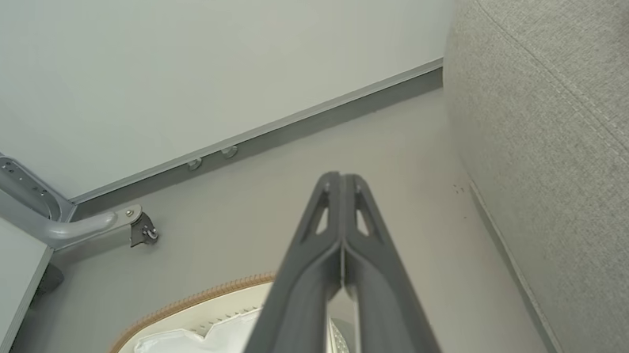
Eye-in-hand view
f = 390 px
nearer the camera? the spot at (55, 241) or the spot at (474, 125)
The spot at (474, 125)
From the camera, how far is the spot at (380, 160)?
734 mm
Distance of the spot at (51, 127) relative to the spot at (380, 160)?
659 mm
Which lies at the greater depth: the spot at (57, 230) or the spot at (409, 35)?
The spot at (57, 230)
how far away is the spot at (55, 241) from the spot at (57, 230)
25 mm
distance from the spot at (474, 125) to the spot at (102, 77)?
664 mm
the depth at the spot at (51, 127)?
799 mm
